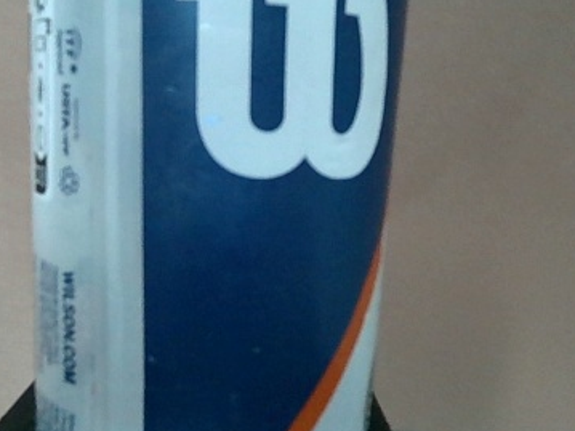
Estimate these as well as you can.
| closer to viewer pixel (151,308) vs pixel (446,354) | Pixel (151,308). |
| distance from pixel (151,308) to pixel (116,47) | 0.037 m. |
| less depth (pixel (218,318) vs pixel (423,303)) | Pixel (218,318). |
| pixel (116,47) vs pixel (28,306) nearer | Pixel (116,47). |
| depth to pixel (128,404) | 0.092 m. |
